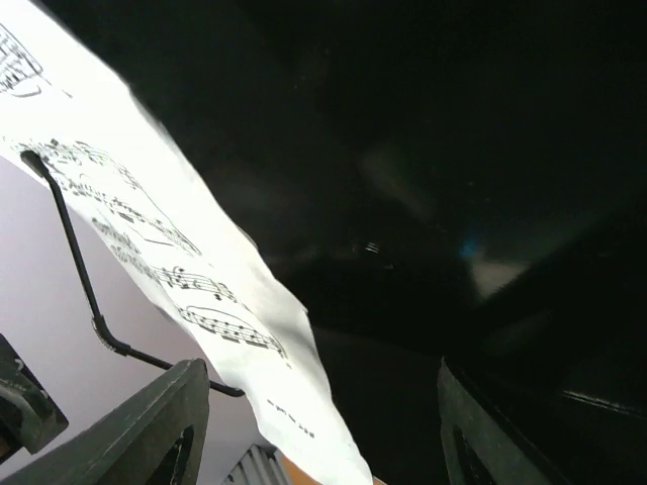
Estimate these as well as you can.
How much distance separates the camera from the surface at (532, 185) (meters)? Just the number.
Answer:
0.064
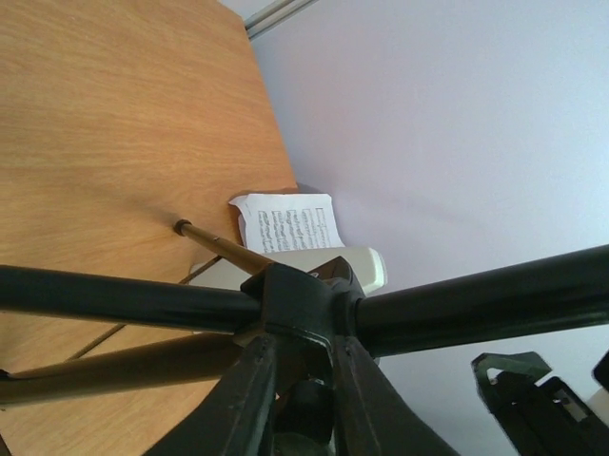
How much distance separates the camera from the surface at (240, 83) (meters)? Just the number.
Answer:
0.645
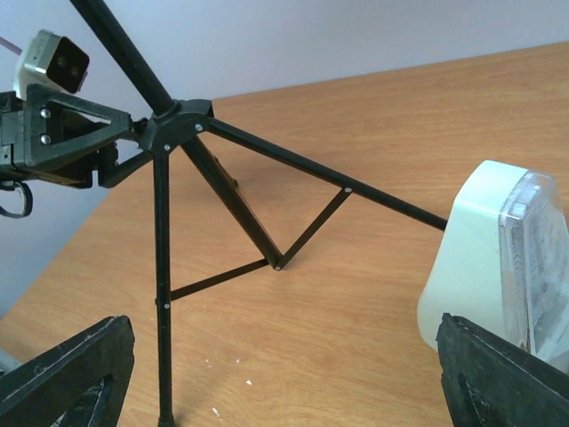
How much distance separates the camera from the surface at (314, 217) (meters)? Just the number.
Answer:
0.501
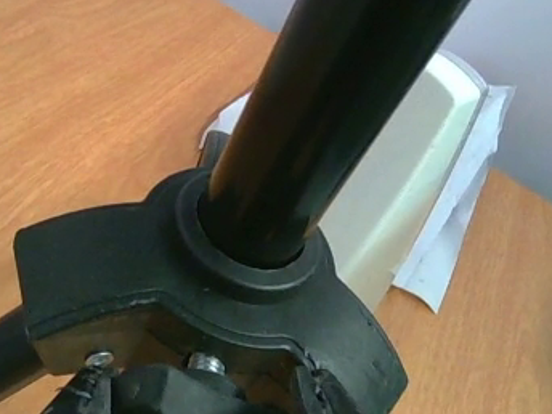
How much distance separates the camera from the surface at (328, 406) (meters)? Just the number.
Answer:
0.078
